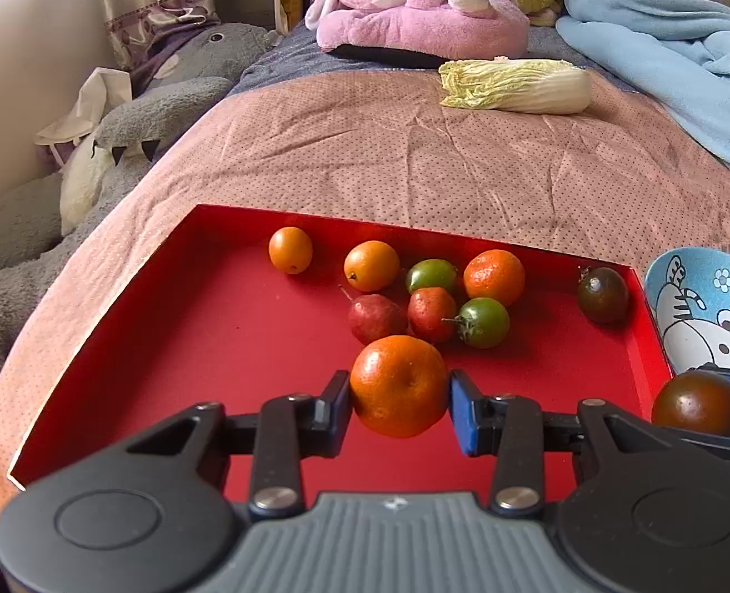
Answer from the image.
lens-to-dimpled round orange at pixel (400, 386) distance: 136 mm.
range to the matte red tray at pixel (196, 337): 247 mm.
distance from camera to the surface at (519, 235): 324 mm.
lens-to-surface at (693, 230) distance: 305 mm.
camera depth of the surface at (650, 508): 48 mm.
lens-to-surface at (458, 89) distance: 485 mm.
